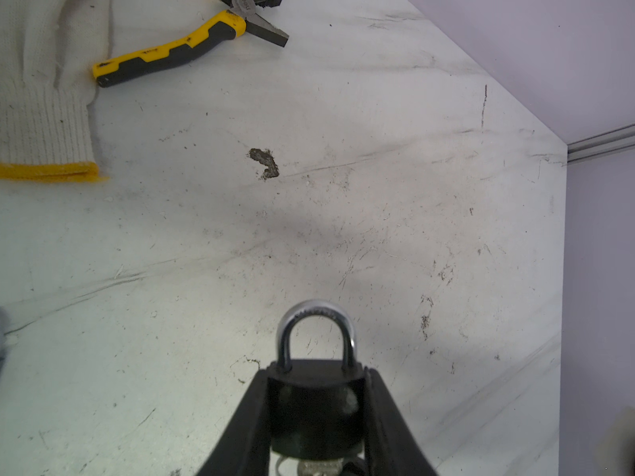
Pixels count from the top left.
The camera sees the black padlock at (317, 404) at a depth of 75 millimetres.
Comparing how far point (513, 20) and point (369, 418) are from the camera, the farther is point (513, 20).
The distance separating the black padlock at (317, 404) and point (513, 20) is roughly 516 millimetres.
Comparing how far point (237, 21) and point (572, 416) are from the camera, the farther is point (572, 416).
